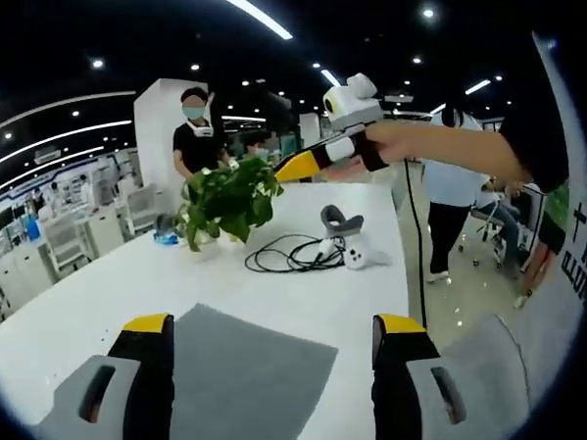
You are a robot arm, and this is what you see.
(1) Next: the white table at x=123, y=278 or the person at x=196, y=132, which is closer to the camera?
Solution: the white table
(2) Next: the grey towel at x=239, y=386 or the white controller at x=353, y=244, which is closer to the camera?
Solution: the grey towel
(3) Next: the point at x=148, y=169 or the potted green plant at x=226, y=201, which is closer to the camera?
Solution: the potted green plant at x=226, y=201
(4) Next: the point at x=150, y=173 or the point at x=370, y=379, which is closer to the camera?
Solution: the point at x=370, y=379
(5) Next: the point at x=171, y=187 or the point at x=105, y=228, which is closer to the camera?
Solution: the point at x=105, y=228
(6) Next: the point at x=149, y=157 or the point at x=126, y=212, which is closer to the camera?
Solution: the point at x=126, y=212
(7) how far between the point at x=105, y=228 and the white table at x=123, y=278
Solution: about 6.7 feet
